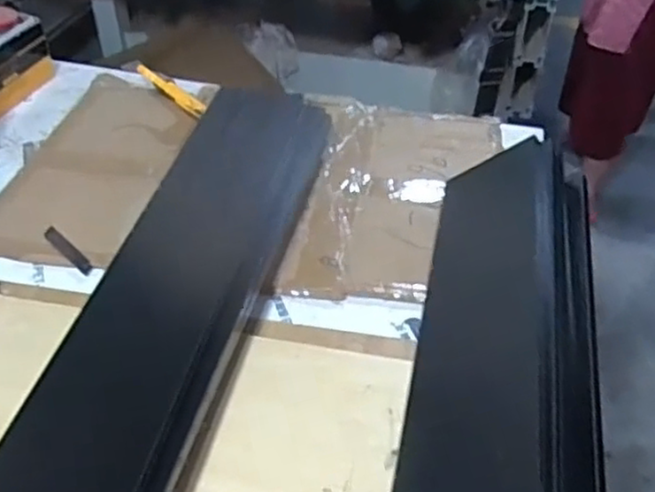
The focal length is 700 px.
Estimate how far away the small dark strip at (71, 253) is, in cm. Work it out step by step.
Opposite edges: (46, 229), (90, 272)
Real span ~ 7.3 cm
Span in pixels = sqrt((90 - 46)**2 + (272 - 229)**2) = 62 px
Distance from the camera = focal length * real span / span in pixels = 700 * 7.3 / 62 = 82.4 cm
